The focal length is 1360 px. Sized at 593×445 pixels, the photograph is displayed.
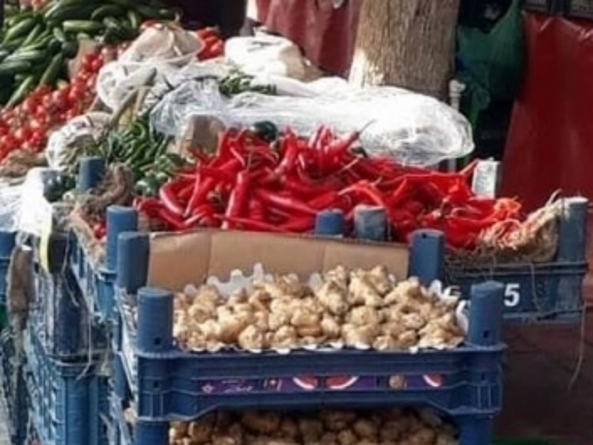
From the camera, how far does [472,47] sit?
6961 mm

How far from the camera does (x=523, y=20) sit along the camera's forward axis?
686 cm

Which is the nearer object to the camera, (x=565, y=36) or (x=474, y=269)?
(x=474, y=269)

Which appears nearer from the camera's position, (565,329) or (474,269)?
(474,269)

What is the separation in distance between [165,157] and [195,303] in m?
1.05

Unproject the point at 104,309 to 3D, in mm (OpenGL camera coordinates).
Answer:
(-446, -204, -3153)

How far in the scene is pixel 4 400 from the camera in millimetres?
5167

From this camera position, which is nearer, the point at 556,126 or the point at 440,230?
the point at 440,230

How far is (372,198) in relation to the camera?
3.65 m

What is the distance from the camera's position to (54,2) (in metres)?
6.34

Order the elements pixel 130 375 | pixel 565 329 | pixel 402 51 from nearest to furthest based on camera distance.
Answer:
pixel 130 375 → pixel 402 51 → pixel 565 329

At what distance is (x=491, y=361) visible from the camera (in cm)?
297

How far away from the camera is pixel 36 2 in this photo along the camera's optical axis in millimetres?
7716

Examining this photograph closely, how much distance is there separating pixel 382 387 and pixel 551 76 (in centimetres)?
406

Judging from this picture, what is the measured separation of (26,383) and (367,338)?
5.92ft

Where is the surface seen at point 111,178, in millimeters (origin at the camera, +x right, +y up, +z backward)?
(-502, 118, -3668)

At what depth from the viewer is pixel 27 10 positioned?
673cm

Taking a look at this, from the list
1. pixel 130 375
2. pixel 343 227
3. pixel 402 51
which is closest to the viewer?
pixel 130 375

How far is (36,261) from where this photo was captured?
3.71m

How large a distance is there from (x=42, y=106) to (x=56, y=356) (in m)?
2.07

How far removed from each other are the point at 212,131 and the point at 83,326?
0.83 m

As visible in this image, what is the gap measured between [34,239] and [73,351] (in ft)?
1.26

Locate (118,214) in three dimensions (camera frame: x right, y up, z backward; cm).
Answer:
(-41, 2, -312)
